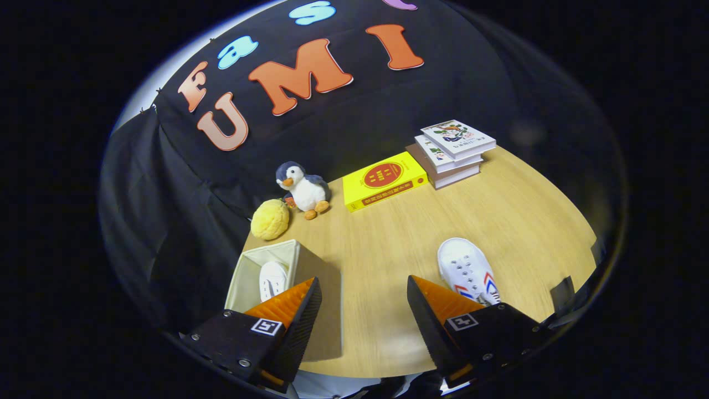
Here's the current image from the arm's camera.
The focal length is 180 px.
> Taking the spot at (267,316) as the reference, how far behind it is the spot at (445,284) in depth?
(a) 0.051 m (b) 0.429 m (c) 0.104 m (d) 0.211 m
d
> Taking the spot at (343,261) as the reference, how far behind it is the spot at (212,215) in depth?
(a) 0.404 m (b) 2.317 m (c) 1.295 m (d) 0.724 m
a
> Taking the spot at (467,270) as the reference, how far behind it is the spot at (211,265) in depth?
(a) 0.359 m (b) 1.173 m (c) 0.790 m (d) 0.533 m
d
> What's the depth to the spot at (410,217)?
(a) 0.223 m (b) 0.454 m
b
